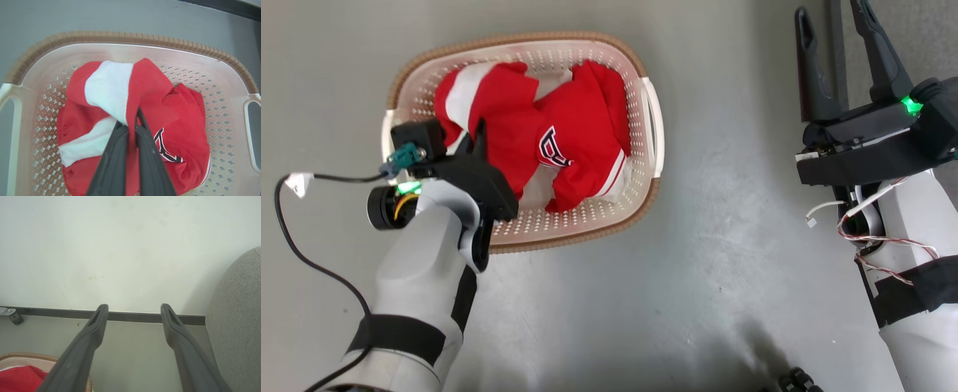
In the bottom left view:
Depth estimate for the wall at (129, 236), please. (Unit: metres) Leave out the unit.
0.357
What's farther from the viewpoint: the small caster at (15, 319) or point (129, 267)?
small caster at (15, 319)
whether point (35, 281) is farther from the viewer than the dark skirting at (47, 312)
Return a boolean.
false
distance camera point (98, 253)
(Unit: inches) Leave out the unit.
15.9
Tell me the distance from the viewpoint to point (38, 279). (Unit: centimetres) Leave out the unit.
52.1
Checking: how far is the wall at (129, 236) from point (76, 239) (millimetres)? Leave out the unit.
153
